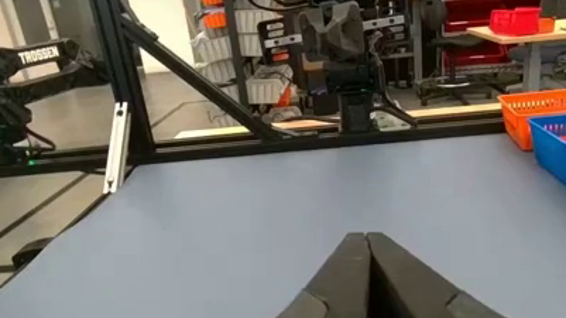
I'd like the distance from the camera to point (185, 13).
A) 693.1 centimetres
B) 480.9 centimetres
B
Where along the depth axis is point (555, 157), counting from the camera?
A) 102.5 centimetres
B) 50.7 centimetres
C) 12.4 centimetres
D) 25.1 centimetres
B
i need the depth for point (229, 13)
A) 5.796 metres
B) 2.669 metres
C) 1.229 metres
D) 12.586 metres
B
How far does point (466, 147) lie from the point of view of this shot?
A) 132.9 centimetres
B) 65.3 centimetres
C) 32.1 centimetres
B
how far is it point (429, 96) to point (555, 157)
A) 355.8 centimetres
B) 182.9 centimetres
A
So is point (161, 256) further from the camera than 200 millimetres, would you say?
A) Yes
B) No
A
